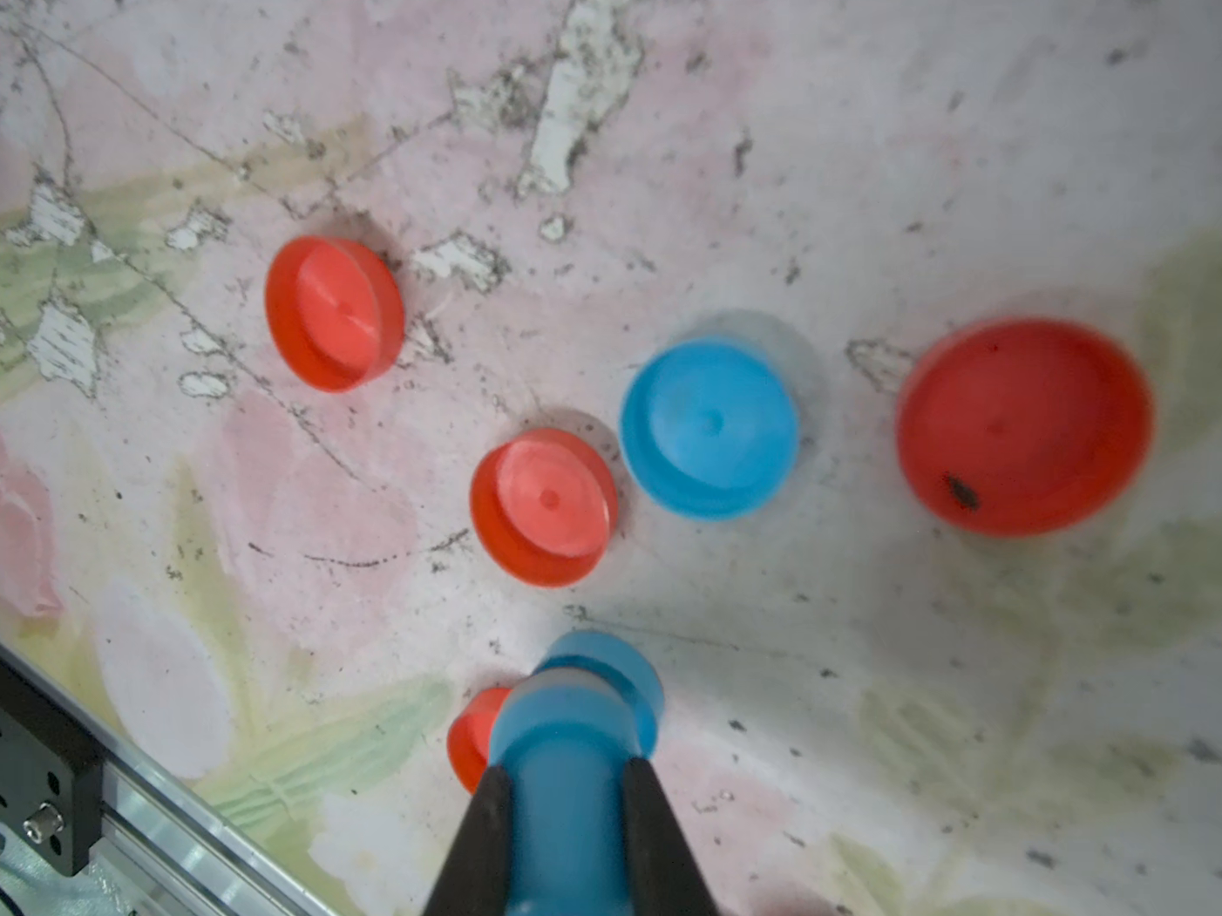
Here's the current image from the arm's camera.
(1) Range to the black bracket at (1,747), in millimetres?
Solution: Approximately 215 mm
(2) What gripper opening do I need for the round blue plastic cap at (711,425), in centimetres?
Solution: Approximately 2.6 cm
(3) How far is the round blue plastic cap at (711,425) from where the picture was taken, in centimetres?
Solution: Approximately 9.3 cm
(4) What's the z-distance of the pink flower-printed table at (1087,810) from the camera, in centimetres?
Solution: Approximately 9.1 cm
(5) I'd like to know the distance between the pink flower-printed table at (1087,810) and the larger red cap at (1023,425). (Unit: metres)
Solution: Approximately 0.061 m
